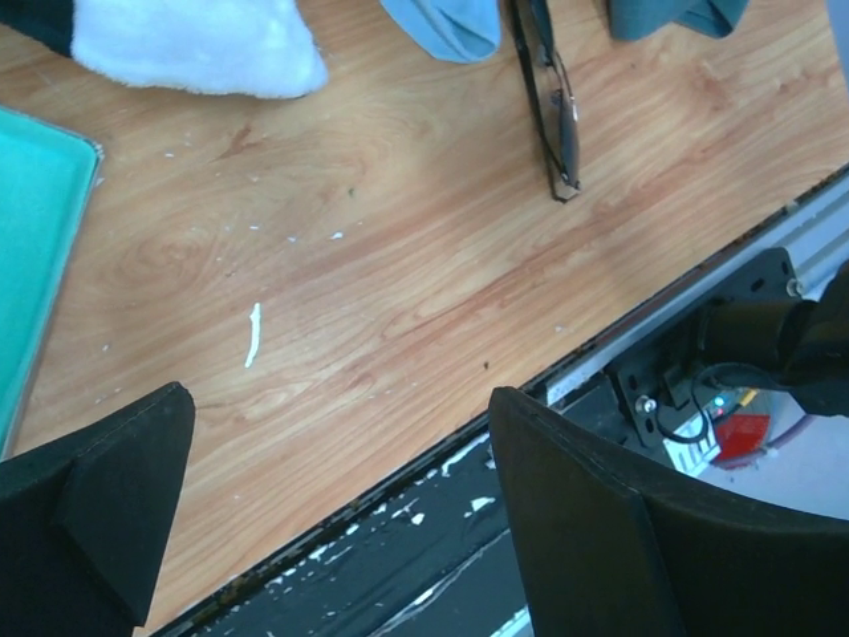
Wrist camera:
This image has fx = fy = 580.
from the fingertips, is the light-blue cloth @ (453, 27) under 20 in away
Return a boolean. true
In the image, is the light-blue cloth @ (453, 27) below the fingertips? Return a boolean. false
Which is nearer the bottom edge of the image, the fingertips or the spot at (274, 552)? the spot at (274, 552)
